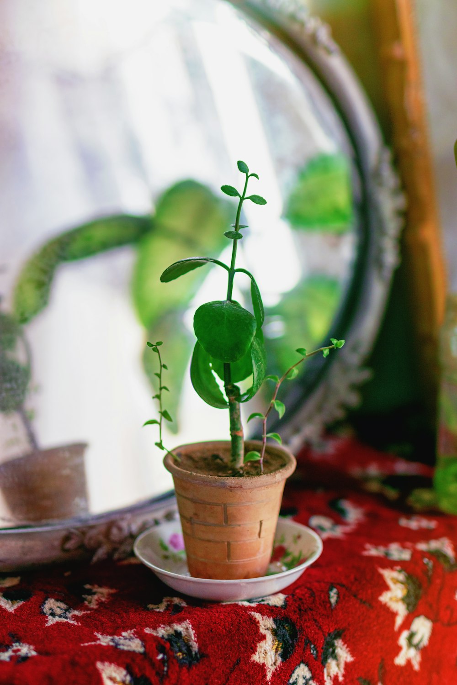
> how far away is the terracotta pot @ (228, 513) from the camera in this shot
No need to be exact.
I'd estimate 66 centimeters.
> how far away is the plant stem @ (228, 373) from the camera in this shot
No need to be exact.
I'd estimate 67 centimeters.
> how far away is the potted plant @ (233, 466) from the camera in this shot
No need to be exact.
I'd estimate 69 centimeters.
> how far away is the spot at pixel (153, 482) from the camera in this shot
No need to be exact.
I'd estimate 81 centimeters.
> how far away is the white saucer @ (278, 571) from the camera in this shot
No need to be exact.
I'd estimate 72 centimeters.
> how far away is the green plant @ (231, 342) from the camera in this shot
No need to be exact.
I'd estimate 62 centimeters.
